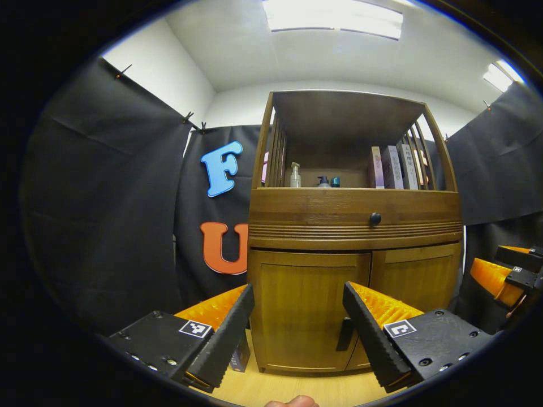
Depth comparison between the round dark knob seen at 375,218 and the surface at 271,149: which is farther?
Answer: The surface at 271,149 lies farther out.
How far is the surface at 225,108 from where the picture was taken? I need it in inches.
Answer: It's roughly 61.5in from the lens.
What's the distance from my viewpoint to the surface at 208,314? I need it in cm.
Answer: I'd estimate 9.1cm.
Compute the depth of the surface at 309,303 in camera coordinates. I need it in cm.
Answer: About 32.9cm.
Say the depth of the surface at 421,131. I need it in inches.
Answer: That's 17.8in.
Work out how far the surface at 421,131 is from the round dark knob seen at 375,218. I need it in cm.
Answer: Somewhere around 50.8cm.
